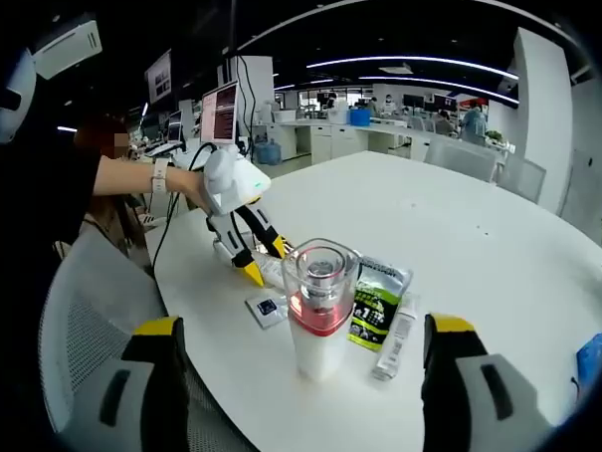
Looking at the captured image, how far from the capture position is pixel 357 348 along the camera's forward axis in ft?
0.698

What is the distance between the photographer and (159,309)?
10.81 inches

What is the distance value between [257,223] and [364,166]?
680 mm

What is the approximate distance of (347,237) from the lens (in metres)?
0.416

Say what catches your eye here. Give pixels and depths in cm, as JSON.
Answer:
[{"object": "tall white bottle", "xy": [317, 321], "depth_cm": 12.0}, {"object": "small slim tube", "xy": [393, 335], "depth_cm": 19.4}]

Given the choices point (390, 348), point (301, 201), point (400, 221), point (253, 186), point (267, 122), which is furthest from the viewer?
point (267, 122)

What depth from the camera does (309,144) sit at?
12.413 ft

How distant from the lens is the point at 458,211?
47.2 cm

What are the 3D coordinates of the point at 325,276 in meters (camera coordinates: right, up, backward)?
(0.013, -0.027, -0.109)

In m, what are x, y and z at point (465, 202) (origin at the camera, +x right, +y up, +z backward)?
(0.528, 0.075, -0.521)

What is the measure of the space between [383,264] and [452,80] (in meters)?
6.250

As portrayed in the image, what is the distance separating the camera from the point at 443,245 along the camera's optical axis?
1.178ft

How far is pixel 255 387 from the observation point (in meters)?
0.176

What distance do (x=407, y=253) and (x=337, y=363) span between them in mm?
255

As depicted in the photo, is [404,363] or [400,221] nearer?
[404,363]

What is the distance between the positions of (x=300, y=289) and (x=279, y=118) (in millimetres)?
3869

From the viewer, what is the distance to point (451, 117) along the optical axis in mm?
3103

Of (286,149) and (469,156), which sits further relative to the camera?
(286,149)
